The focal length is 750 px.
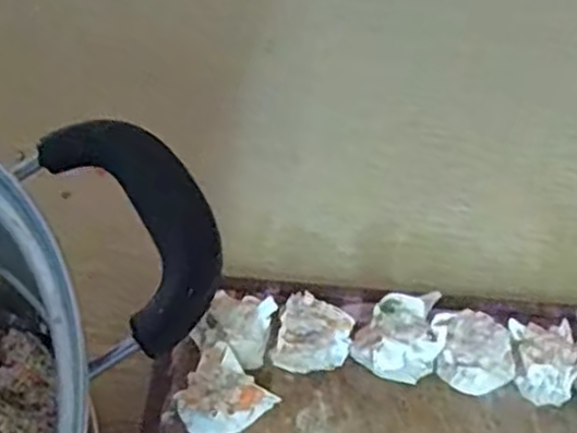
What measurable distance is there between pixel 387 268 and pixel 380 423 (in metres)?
0.095

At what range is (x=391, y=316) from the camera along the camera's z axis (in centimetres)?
33.7

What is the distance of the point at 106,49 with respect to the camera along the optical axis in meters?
0.648

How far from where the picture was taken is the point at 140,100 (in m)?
0.668

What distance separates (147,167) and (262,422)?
5.47 inches

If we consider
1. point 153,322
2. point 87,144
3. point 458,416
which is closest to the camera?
point 153,322

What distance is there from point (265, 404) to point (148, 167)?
126 millimetres

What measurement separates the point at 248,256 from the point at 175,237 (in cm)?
16.4

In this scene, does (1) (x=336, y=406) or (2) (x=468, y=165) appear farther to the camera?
(2) (x=468, y=165)

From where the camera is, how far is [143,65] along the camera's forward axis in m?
0.659

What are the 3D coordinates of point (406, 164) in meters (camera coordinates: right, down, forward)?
(0.069, -0.031, 0.448)

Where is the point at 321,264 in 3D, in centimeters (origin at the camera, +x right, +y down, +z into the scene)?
(1.7, 2.6, 39.9)

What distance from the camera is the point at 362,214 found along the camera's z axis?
0.422 metres

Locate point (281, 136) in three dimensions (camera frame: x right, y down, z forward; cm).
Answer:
(-0.4, -4.8, 45.8)

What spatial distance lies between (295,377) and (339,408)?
0.080 feet

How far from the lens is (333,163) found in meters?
0.447

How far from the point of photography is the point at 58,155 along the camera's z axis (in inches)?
10.08

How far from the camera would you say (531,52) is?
504 millimetres

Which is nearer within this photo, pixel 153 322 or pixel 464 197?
pixel 153 322

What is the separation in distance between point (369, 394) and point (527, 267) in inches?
4.63

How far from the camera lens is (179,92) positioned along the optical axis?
2.173 ft

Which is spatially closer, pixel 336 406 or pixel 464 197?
pixel 336 406

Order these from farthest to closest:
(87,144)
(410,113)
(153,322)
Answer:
(410,113)
(87,144)
(153,322)
